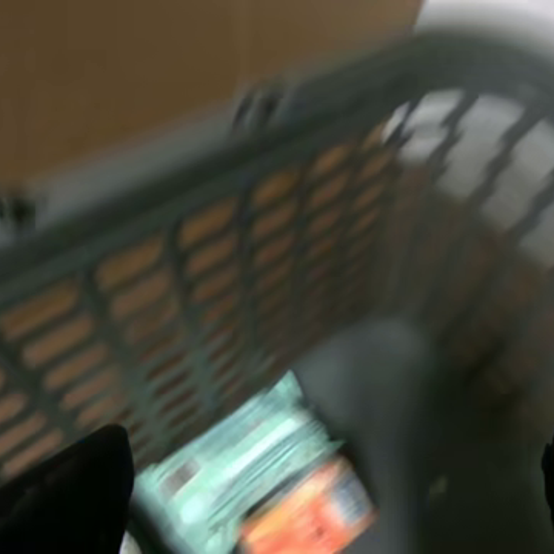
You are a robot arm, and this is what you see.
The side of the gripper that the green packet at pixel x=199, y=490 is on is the left.
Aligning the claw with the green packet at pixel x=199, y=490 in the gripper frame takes 8.5 centimeters to the left and 18.6 centimeters down.
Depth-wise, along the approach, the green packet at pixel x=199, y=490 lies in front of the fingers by 15.2 centimeters.
